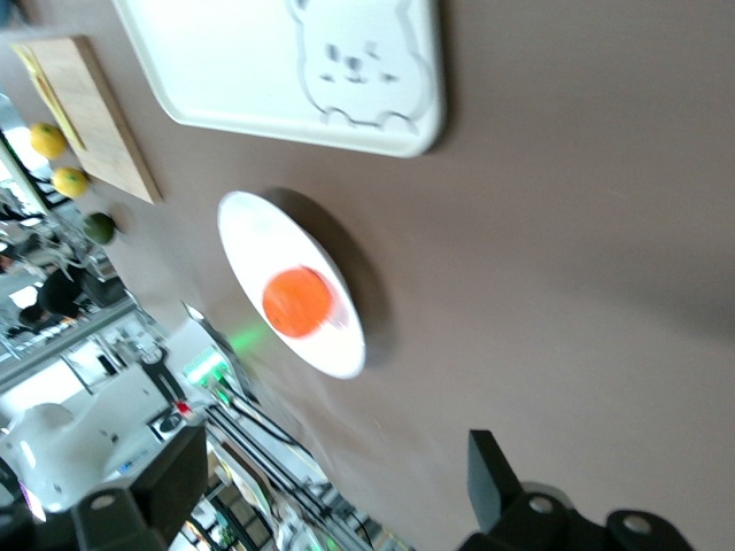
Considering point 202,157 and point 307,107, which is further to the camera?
point 202,157

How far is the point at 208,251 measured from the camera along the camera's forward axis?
674 millimetres

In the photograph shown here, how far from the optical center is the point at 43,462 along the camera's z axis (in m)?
0.741

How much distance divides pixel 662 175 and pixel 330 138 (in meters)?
0.214

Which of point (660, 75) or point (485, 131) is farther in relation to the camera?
point (485, 131)

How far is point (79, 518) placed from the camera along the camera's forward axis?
0.326 feet

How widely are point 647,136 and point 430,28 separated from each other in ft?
0.384

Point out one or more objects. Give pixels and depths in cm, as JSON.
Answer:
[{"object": "plate", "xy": [248, 237], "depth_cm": 48.2}]

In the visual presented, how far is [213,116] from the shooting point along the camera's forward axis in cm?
43.8

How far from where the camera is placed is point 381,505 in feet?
2.441

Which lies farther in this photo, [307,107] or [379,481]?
[379,481]

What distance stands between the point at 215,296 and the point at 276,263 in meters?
0.330

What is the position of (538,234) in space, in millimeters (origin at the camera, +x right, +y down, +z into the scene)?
(95, -24, 251)

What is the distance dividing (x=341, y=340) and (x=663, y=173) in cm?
32.8

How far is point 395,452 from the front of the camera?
0.576 m

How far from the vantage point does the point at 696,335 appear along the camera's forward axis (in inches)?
8.54

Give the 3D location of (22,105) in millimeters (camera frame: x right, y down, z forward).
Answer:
(-822, -407, 1041)

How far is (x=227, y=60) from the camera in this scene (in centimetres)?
37.0
